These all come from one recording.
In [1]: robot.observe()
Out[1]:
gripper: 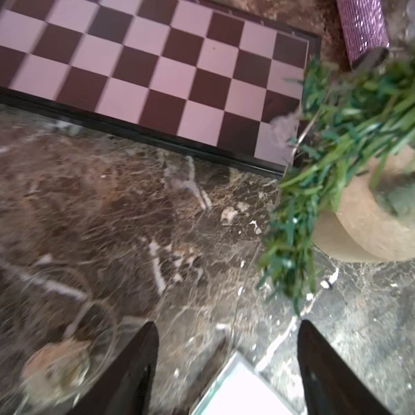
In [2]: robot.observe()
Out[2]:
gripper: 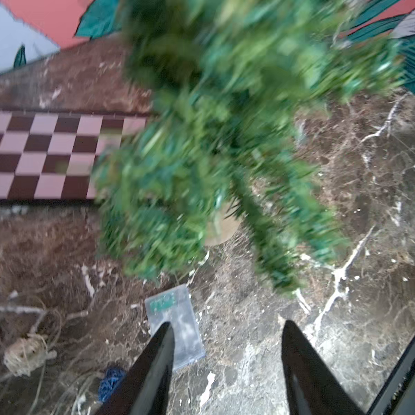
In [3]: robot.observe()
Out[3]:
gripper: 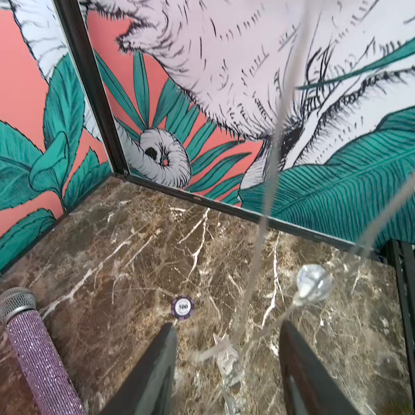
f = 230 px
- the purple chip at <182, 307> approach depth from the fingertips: 22.2 cm.
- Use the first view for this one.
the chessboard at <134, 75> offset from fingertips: 7.5 cm left, then 8.8 cm up, then 15.2 cm forward.
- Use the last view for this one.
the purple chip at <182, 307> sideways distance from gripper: 7.6 cm left.
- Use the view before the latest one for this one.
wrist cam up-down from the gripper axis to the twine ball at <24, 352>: 14.9 cm down.
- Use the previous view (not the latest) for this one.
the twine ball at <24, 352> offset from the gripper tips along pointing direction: 8.5 cm.
